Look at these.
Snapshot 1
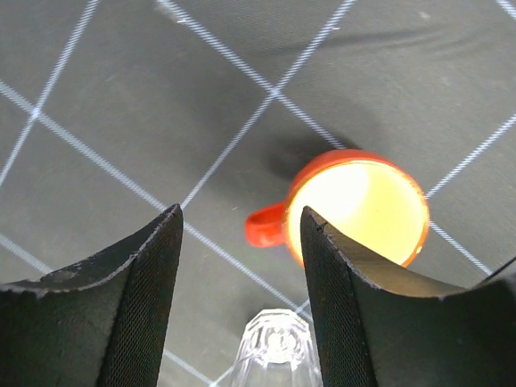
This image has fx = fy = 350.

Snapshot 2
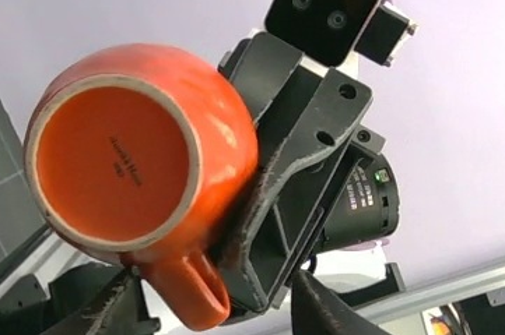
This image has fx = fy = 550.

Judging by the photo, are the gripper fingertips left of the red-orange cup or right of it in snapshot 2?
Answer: right
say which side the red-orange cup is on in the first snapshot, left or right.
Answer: right
